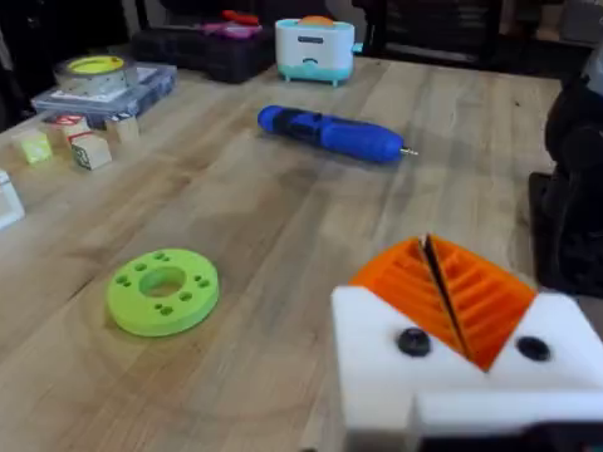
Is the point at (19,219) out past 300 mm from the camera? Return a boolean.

true

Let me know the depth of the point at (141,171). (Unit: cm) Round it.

56 cm

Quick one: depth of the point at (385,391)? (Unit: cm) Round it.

10 cm

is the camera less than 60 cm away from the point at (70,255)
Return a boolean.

true

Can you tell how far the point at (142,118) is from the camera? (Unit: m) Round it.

0.69 m

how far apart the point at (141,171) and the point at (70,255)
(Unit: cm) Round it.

16 cm

